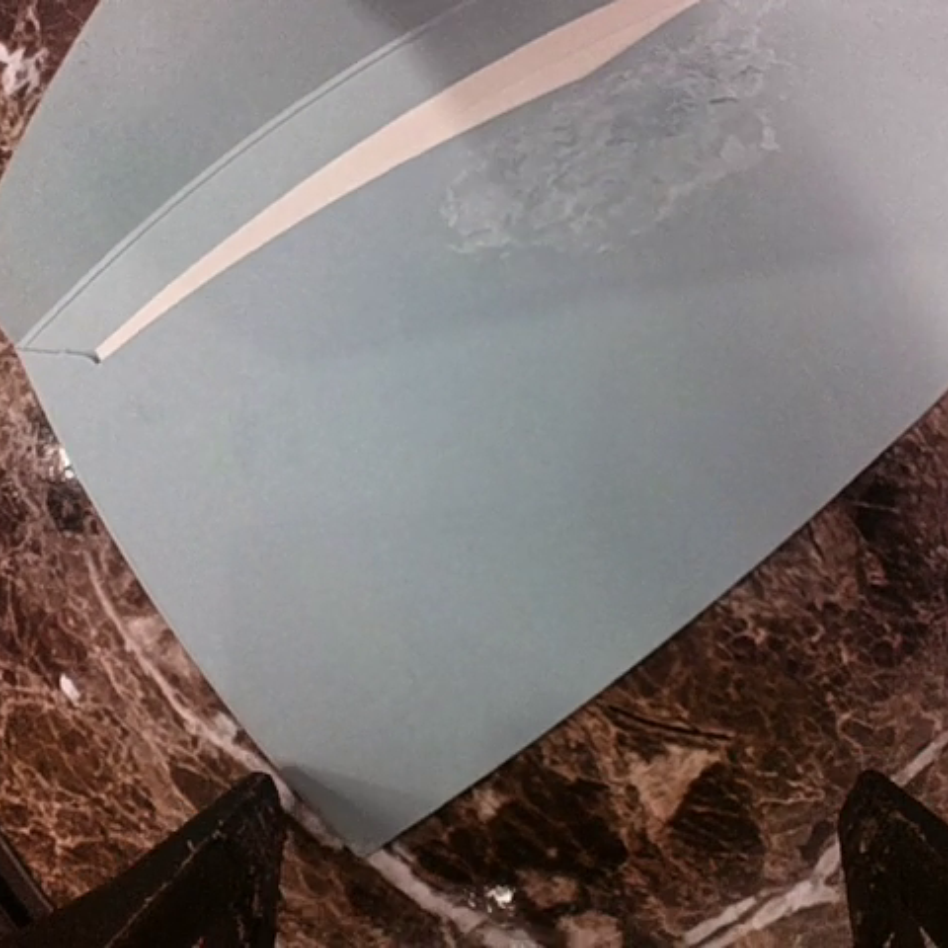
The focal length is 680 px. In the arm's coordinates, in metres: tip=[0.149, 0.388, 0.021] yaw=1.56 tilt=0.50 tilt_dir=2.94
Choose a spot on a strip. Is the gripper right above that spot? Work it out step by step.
Strip: pixel (567, 54)
Spot straight below the gripper: (557, 796)
Error right in the image ≈ 0.002 m
Error up in the image ≈ 0.125 m
Image right, in the arm's axes = (cos(yaw), sin(yaw)) = (cos(1.56), sin(1.56)) = (0.011, 1.000)
Image up, in the arm's axes = (-sin(yaw), cos(yaw)) = (-1.000, 0.011)
Move = error right × image right + error up × image up = 0.002 × (0.011, 1.000) + 0.125 × (-1.000, 0.011) = (-0.125, 0.003) m
Target = tip + move = (0.149, 0.388) + (-0.125, 0.003) = (0.024, 0.391) m
Length of the move = √((-0.125)² + 0.003²) = 0.125 m
Lined up (within 0.02 m)? 0.125 ≥ 0.02, so no
